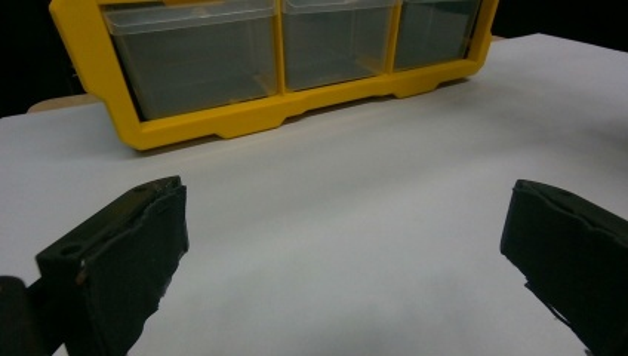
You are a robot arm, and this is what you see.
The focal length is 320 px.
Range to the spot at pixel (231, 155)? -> 26.1 centimeters
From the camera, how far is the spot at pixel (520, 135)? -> 28.6 centimeters
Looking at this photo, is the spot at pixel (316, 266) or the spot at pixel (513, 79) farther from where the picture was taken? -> The spot at pixel (513, 79)
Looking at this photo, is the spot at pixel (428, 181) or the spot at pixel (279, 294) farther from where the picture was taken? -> The spot at pixel (428, 181)
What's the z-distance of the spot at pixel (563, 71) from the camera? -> 42.3 centimeters
